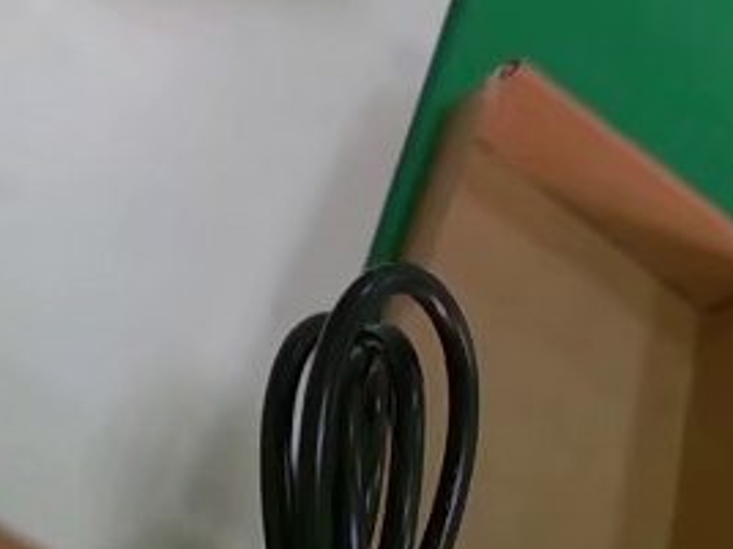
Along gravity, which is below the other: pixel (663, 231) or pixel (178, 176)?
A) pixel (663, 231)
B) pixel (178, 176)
B
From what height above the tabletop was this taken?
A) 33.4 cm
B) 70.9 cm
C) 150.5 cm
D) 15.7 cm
A
